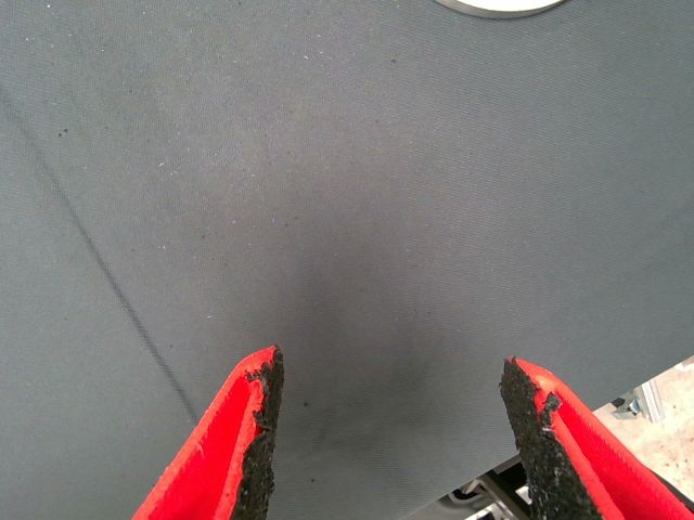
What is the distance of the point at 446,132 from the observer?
0.606 feet

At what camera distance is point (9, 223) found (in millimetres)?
160

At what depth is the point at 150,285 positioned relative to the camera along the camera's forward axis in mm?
173

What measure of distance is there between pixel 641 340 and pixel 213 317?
0.705 feet

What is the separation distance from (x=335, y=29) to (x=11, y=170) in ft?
0.449

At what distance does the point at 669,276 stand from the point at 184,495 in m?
0.245

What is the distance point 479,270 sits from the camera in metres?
0.197

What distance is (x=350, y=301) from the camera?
0.619ft

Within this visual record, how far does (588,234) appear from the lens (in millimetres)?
204

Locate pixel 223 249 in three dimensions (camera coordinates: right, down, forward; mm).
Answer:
(-54, -6, 176)

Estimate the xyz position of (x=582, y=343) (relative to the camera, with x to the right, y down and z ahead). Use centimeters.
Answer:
(11.6, 4.1, 21.3)

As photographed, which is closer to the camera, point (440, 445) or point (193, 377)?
point (193, 377)

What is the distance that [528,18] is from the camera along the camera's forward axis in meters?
0.185

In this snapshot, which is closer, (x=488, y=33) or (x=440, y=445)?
(x=488, y=33)

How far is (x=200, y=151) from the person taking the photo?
0.553 ft

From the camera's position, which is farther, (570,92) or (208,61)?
(570,92)

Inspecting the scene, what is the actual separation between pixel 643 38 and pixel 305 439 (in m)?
0.244

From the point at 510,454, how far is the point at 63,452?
207mm

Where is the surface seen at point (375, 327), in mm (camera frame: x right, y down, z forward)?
(10, 29, 192)

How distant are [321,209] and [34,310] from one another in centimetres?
12.2

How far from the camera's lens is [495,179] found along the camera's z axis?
192 mm
